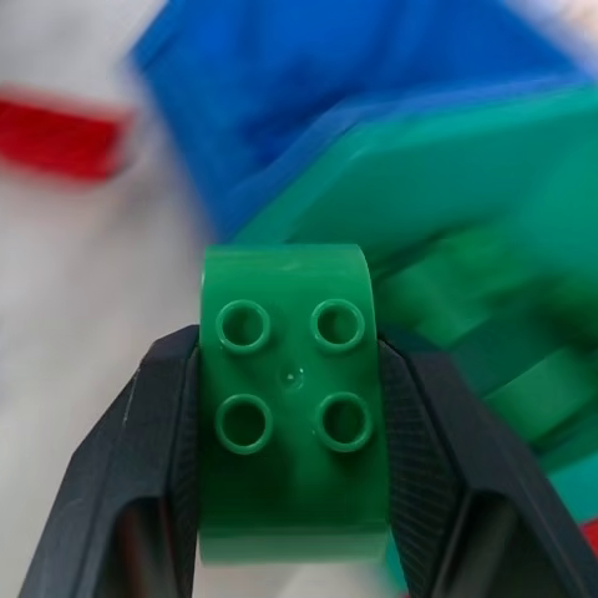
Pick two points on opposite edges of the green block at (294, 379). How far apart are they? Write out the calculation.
Actual size ≈ 5.8 cm
Opposite edges: (294, 244), (294, 561)
Size in the image = 561 - 244 = 317 px
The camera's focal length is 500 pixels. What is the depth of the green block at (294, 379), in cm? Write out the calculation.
Depth = focal length · actual size / size in the image = 500 · 5.8 / 317 = 9.1 cm
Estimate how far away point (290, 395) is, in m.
0.085
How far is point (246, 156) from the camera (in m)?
0.194
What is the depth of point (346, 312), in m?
0.090
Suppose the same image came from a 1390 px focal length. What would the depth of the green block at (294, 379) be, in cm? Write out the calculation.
Depth = focal length · actual size / size in the image = 1390 · 5.8 / 317 = 25.4 cm
